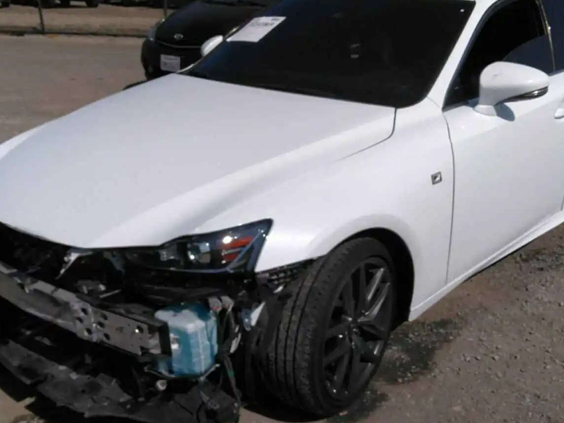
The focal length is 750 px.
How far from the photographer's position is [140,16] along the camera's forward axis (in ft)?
71.0

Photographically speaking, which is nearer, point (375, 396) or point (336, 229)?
point (336, 229)

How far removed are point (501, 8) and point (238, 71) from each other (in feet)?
4.53

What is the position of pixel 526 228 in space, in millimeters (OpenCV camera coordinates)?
(1267, 86, 3853)

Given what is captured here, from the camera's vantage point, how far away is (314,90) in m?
3.53

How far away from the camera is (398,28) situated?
12.2 feet

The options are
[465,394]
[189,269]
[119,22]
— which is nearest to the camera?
[189,269]

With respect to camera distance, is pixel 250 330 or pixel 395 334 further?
pixel 395 334

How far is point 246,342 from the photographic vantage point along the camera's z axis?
2.67 m

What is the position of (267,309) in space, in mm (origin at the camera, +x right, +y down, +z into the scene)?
(-50, 343, 2624)

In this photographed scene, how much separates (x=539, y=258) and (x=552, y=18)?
1.41 m

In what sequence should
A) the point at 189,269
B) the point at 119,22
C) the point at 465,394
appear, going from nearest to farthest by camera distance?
the point at 189,269 → the point at 465,394 → the point at 119,22

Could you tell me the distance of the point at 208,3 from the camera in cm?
973

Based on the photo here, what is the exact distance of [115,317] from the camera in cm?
248

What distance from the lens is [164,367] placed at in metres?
2.48

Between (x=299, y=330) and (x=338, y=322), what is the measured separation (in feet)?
0.84

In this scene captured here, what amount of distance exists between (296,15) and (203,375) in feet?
7.76

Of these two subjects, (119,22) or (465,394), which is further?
(119,22)

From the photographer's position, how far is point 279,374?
8.86ft

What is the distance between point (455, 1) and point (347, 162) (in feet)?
4.45

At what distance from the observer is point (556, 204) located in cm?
409

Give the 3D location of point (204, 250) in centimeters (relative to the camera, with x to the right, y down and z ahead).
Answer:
(-26, 13, 249)

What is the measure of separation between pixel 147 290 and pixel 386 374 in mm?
1314
